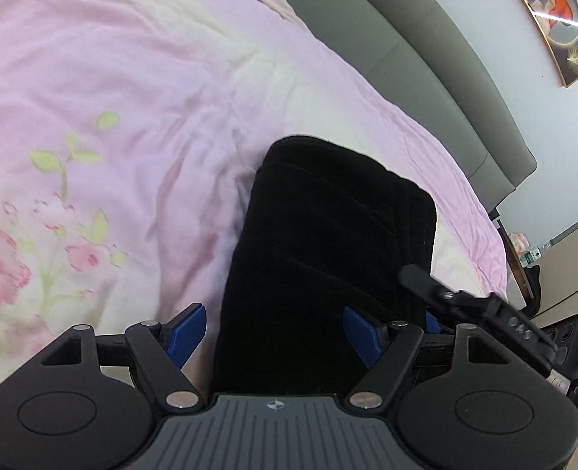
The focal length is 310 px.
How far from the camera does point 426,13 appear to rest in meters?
0.875

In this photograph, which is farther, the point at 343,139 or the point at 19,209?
the point at 343,139

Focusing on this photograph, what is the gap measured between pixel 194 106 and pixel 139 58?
0.074 meters

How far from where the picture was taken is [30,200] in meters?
0.122

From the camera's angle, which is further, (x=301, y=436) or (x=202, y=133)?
(x=202, y=133)

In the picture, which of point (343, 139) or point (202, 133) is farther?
point (343, 139)

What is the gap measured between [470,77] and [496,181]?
20.71 inches

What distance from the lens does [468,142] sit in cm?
113.7

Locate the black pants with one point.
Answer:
(328,257)

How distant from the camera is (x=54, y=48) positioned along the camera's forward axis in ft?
0.523

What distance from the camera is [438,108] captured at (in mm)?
1062

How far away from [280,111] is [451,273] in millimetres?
463

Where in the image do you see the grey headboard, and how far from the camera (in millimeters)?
(453, 68), 991 millimeters

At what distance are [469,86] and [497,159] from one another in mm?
392

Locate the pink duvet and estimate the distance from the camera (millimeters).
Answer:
[114, 93], 196 millimeters

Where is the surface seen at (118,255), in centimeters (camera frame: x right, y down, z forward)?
(-9.0, 1.1, 14.8)

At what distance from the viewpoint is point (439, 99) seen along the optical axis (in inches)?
41.11

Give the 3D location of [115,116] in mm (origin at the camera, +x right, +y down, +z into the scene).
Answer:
(-125, -86, 189)

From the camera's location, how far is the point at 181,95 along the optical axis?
0.247m

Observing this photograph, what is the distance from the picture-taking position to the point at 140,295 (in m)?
0.145
